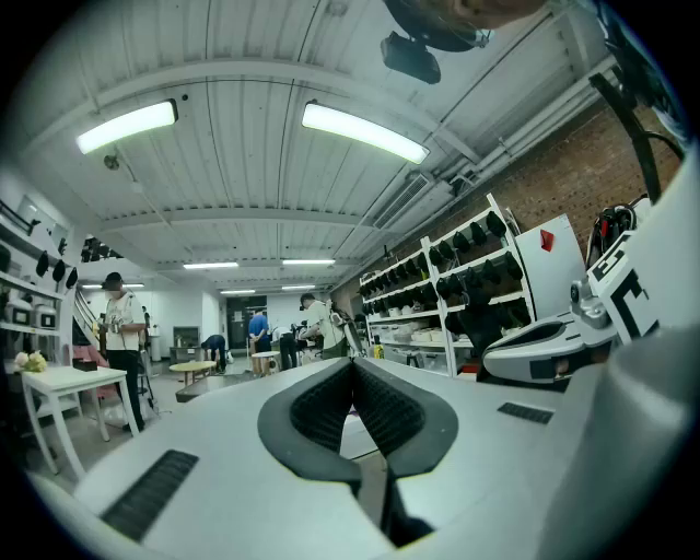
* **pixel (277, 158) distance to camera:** 1609 millimeters
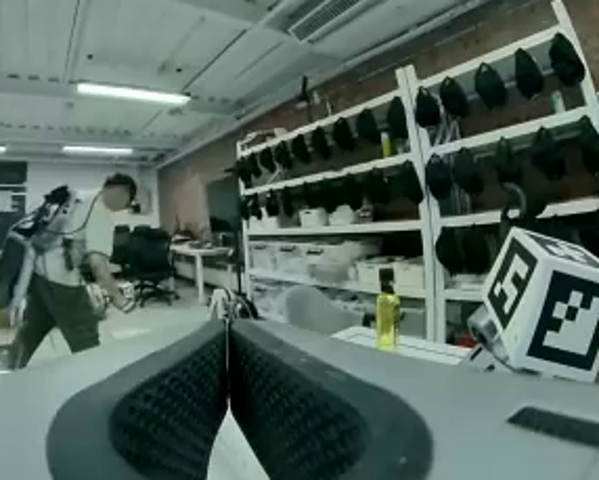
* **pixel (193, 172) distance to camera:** 5135 millimeters
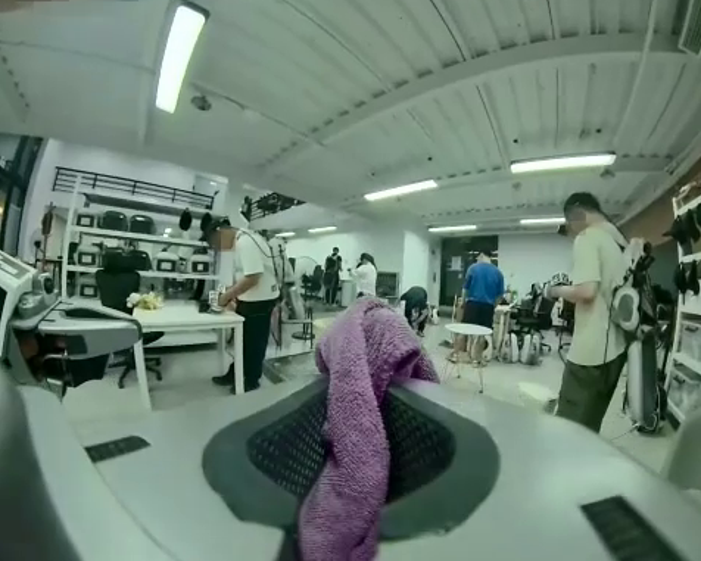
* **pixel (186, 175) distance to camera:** 6957 millimeters
